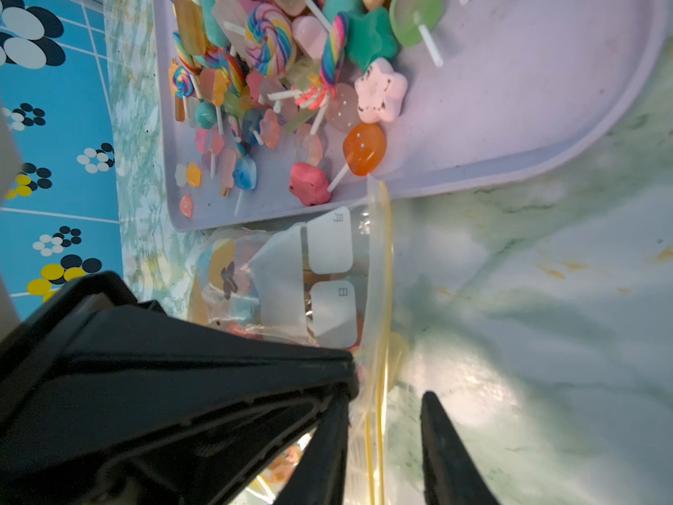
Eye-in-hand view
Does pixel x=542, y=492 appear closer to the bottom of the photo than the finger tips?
Yes.

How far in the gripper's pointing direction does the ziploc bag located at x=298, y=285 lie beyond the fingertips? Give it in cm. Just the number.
4.2

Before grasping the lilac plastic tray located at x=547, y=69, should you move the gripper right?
Yes.

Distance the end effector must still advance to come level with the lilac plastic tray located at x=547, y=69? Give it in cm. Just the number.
4.4

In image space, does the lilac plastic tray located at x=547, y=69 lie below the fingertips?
No.

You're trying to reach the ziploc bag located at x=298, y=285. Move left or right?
left

